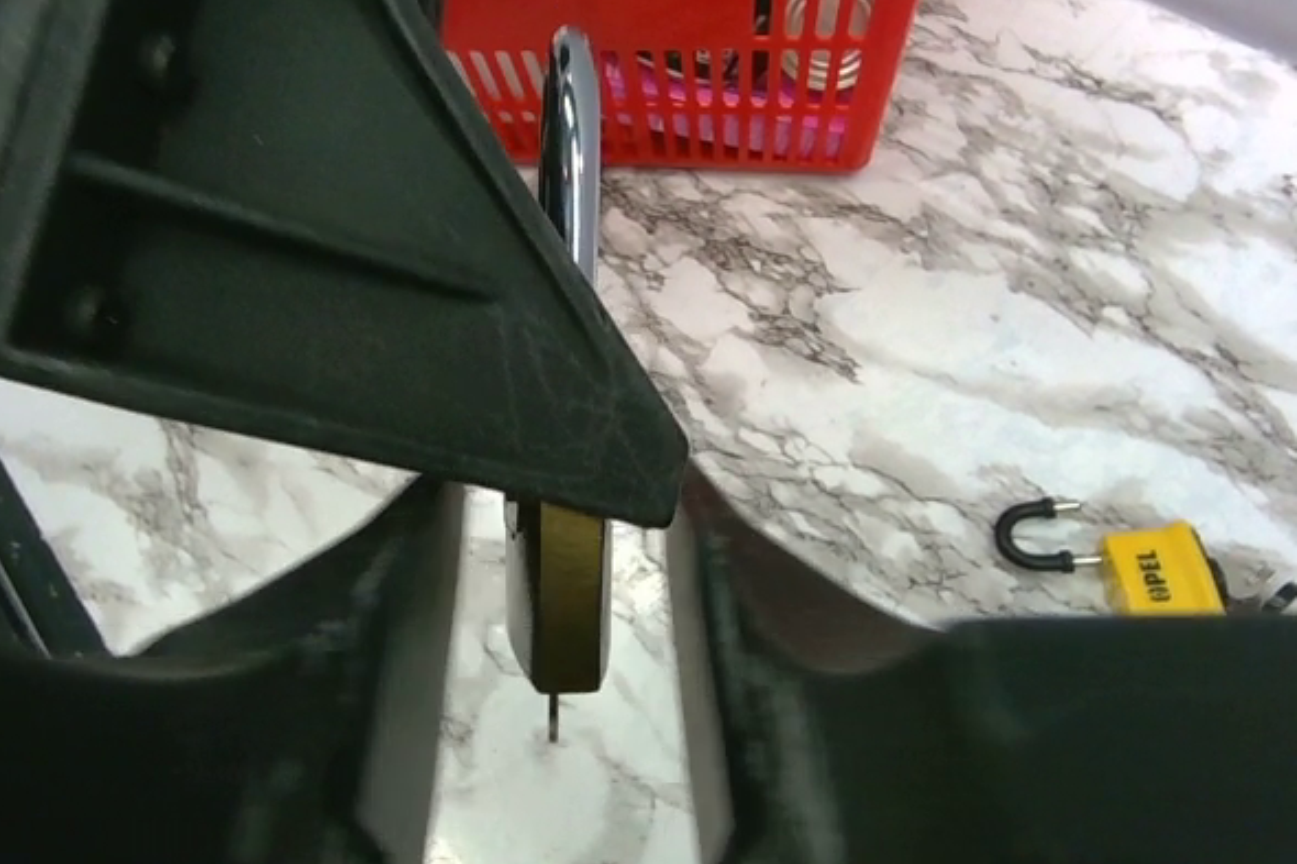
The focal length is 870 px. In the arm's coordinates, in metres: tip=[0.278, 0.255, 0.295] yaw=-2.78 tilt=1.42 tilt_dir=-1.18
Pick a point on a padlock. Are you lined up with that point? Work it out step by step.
Padlock: at (1157, 570)
Where the gripper would land if it went straight down: (564, 479)
Gap right in the image ≈ 0.201 m
Gap up in the image ≈ 0.051 m, after correcting for the viewing angle (in raw pixels, the point is below the landing spot)
Image right, in the arm's axes = (cos(yaw), sin(yaw)) = (cos(-2.78), sin(-2.78)) = (-0.935, -0.354)
Image up, in the arm's axes = (-sin(yaw), cos(yaw)) = (0.354, -0.935)
Move = gap right × image right + gap up × image up = 0.201 × (-0.935, -0.354) + 0.051 × (0.354, -0.935) = (-0.170, -0.119) m
New position = tip + move = (0.278, 0.255) + (-0.170, -0.119) = (0.108, 0.136) m
Distance to move = √((-0.170)² + (-0.119)²) = 0.208 m
Lined up (within 0.02 m)? 0.208 ≥ 0.02, so no
